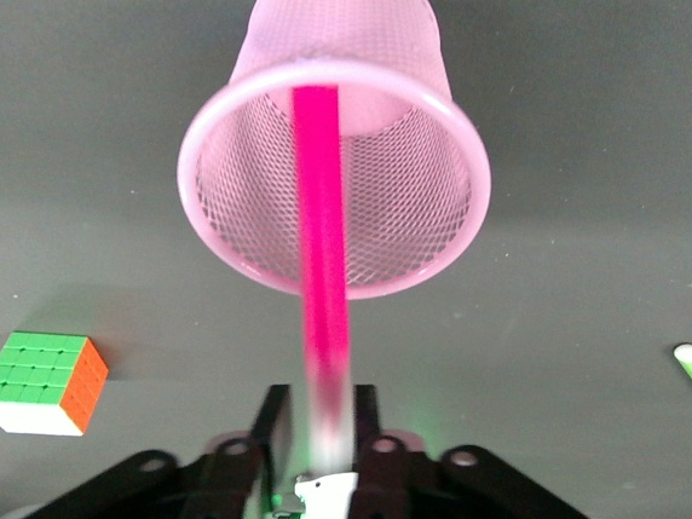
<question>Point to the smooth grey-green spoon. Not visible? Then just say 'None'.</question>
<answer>None</answer>
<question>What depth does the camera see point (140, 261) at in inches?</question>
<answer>That's 12.1 inches.</answer>
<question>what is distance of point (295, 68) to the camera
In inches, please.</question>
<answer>3.8 inches or so.</answer>
